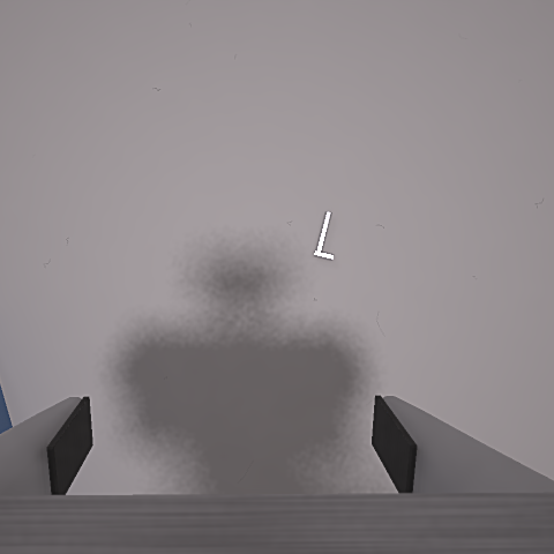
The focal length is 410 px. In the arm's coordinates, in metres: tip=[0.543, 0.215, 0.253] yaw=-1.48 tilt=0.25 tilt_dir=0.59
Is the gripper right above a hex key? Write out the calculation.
Hex key: at (322, 239)
Spot straight below the gripper: (262, 338)
Offset right in the image ≈ 0.043 m
Offset up in the image ≈ 0.073 m
Image right, in the arm's axes = (cos(yaw), sin(yaw)) = (cos(-1.48), sin(-1.48)) = (0.091, -0.996)
Image up, in the arm's axes = (-sin(yaw), cos(yaw)) = (0.996, 0.091)
Move = offset right × image right + offset up × image up = 0.043 × (0.091, -0.996) + 0.073 × (0.996, 0.091) = (0.077, -0.036) m
New position = tip + move = (0.543, 0.215) + (0.077, -0.036) = (0.620, 0.179) m
Distance to move = √(0.077² + (-0.036)²) = 0.085 m
Lined up (within 0.02 m)? 0.085 ≥ 0.02, so no
